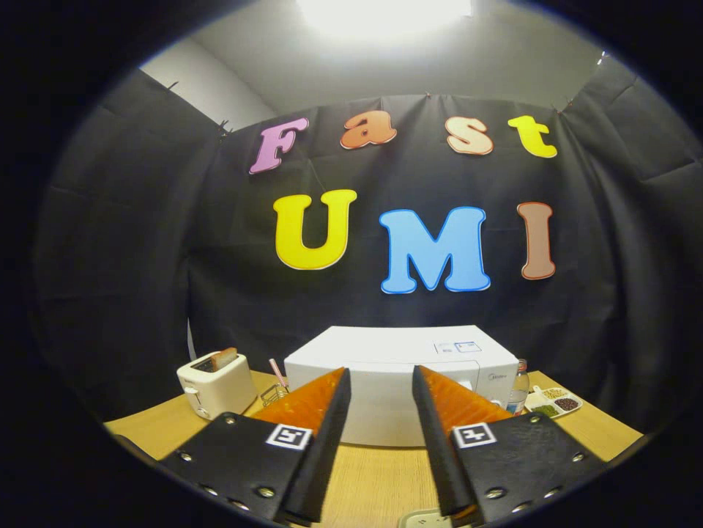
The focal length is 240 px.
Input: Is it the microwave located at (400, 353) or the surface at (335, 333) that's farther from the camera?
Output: The surface at (335, 333).
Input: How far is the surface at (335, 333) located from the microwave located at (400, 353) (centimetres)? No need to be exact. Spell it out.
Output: Twenty-two centimetres.
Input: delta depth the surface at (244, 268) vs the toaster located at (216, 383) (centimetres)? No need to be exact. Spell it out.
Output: Forty-four centimetres.
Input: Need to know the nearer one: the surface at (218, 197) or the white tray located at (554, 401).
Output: The white tray located at (554, 401).
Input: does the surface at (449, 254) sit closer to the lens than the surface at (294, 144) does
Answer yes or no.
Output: Yes.
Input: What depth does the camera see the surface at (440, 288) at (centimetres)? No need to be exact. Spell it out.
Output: Sixty-eight centimetres.
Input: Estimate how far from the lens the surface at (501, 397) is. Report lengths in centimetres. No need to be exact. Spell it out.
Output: Twenty-seven centimetres.
